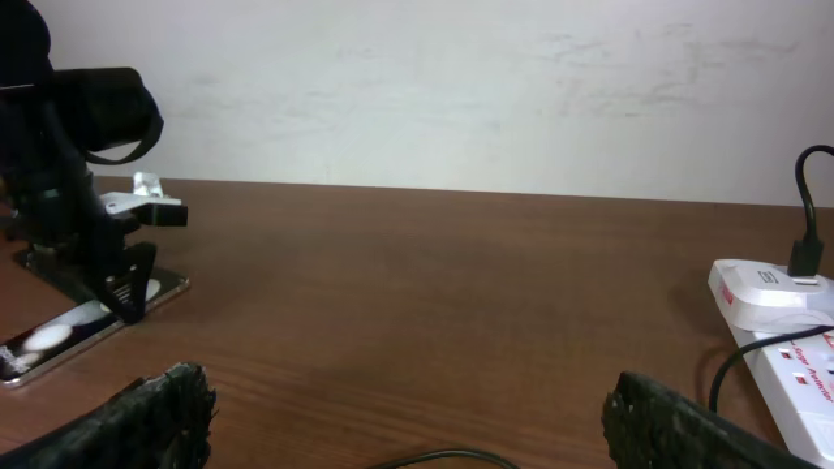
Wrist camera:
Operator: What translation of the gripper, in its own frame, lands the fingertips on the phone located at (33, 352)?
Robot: 33.8 centimetres left, 17.9 centimetres down, 21.9 centimetres forward
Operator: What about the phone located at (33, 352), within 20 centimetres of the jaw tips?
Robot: no
